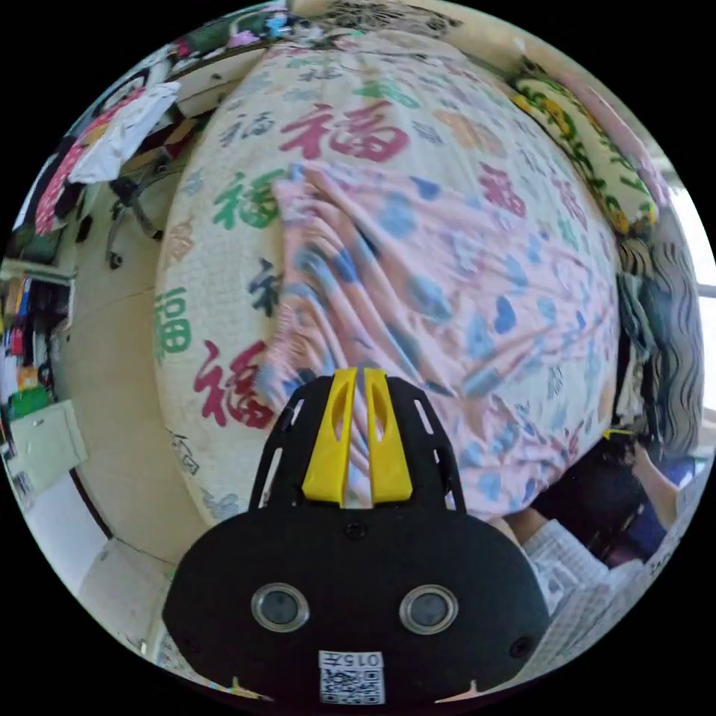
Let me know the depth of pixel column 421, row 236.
21.4 centimeters
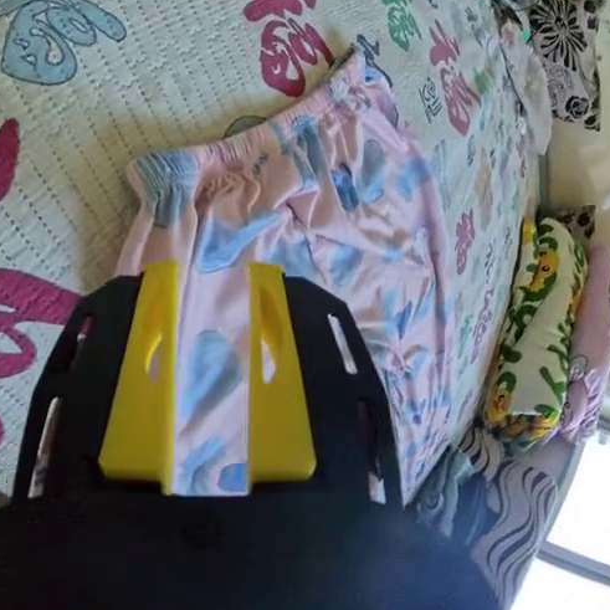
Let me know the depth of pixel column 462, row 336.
71.5 centimeters
